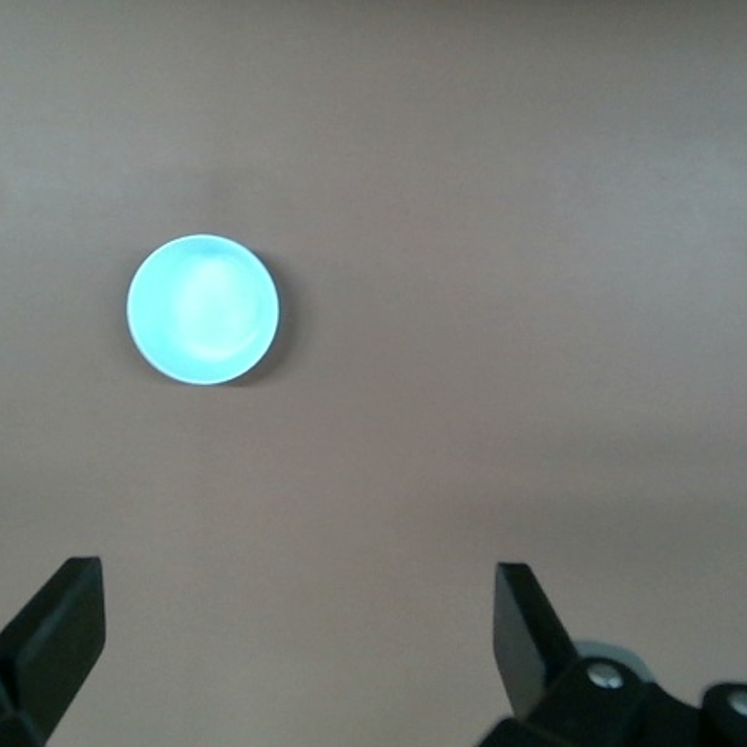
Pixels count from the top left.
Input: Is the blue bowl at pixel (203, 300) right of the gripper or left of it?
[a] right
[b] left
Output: [b]
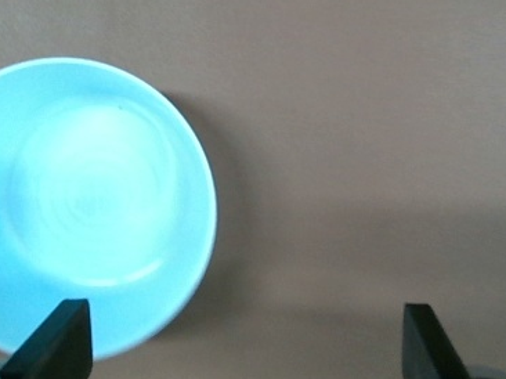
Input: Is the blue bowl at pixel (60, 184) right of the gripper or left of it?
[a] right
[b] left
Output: [b]
